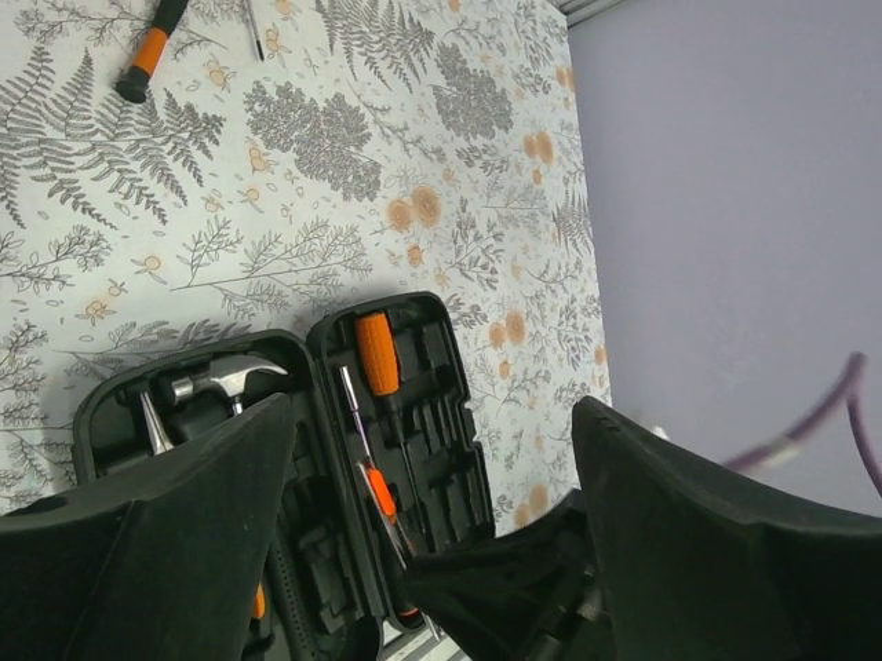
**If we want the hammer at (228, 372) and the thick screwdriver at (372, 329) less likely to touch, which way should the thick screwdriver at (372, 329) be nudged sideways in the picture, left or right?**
Right

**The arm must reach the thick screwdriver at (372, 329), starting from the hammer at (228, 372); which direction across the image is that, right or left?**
Right

